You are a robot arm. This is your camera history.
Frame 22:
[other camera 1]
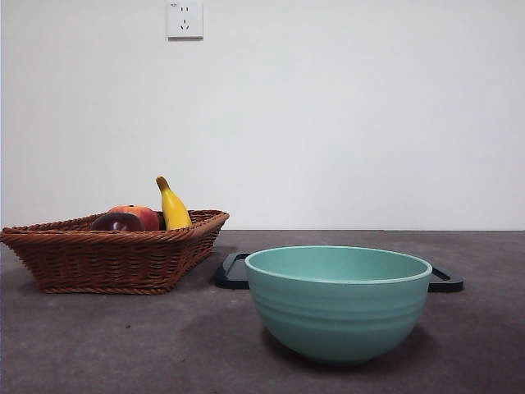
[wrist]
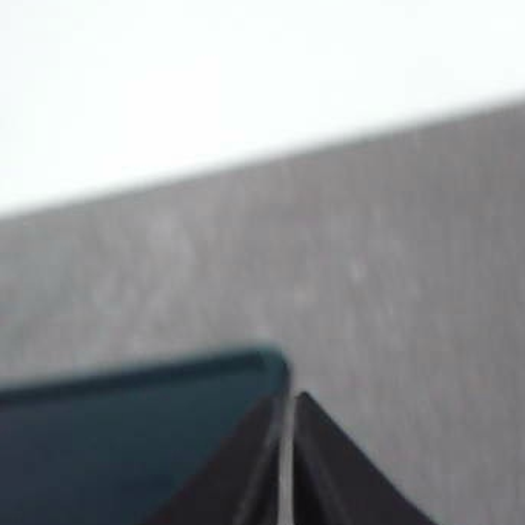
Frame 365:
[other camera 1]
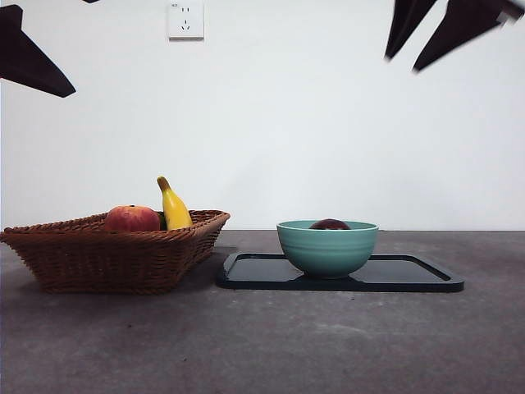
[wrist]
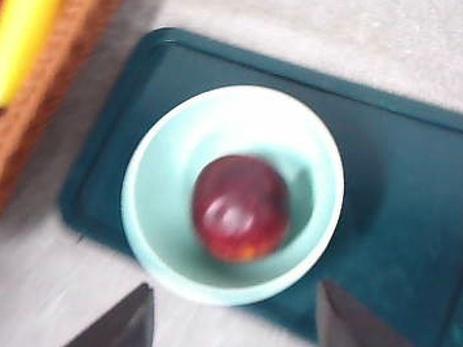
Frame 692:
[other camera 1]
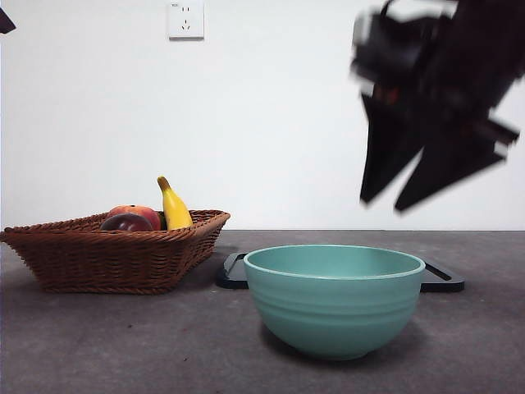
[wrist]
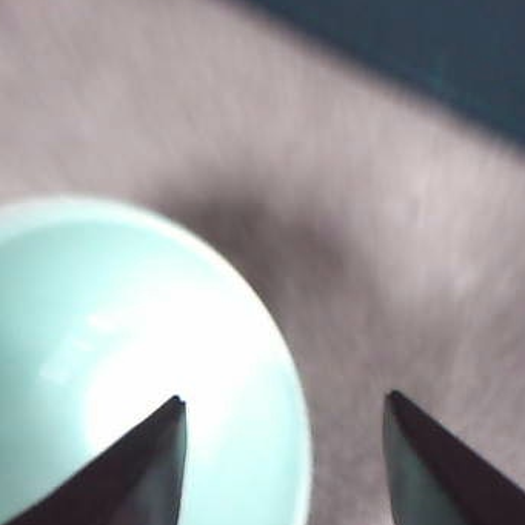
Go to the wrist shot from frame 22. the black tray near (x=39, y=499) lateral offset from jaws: left 13 centimetres
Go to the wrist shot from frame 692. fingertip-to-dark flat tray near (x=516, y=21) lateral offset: right 7 centimetres
